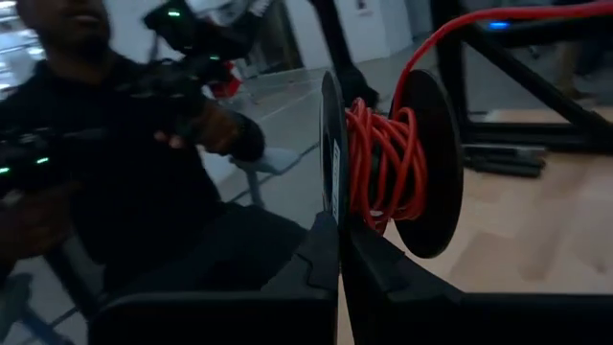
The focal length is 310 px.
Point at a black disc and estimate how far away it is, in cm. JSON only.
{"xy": [426, 233], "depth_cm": 12.3}
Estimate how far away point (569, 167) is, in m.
0.463
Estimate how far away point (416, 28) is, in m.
5.267
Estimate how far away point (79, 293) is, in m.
0.808
